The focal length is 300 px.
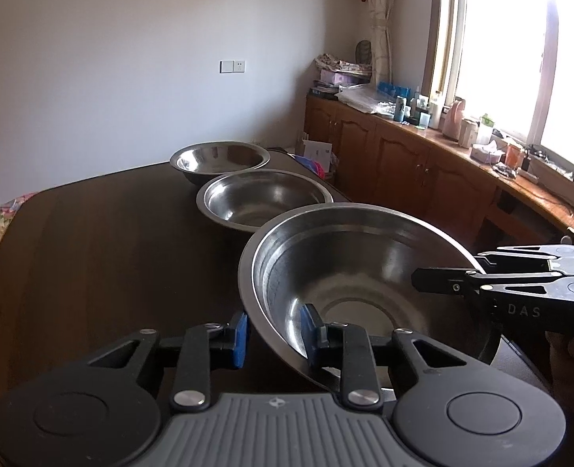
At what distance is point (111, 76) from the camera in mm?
1274

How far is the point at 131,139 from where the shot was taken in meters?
1.528

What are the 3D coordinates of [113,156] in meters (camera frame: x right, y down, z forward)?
(-1.038, -0.472, 1.525)

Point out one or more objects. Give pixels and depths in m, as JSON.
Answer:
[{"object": "dark table", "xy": [77, 246], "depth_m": 0.244}]

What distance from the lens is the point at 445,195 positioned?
3.754 ft

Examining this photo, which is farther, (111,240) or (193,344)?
(111,240)

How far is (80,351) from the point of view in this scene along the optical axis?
0.156 metres

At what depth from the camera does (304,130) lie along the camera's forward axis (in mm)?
2020

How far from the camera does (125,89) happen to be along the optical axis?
4.452 ft

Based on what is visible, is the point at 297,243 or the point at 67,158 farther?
the point at 67,158

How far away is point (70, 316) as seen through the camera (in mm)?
179

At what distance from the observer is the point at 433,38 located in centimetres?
125.0

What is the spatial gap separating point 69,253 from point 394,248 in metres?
0.299

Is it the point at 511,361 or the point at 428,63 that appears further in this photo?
the point at 428,63

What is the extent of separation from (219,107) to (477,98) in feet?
5.057

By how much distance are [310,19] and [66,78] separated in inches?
60.69

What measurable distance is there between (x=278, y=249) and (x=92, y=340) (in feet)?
0.491

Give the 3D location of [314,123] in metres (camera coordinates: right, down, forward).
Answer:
(0.185, -0.738, 1.896)
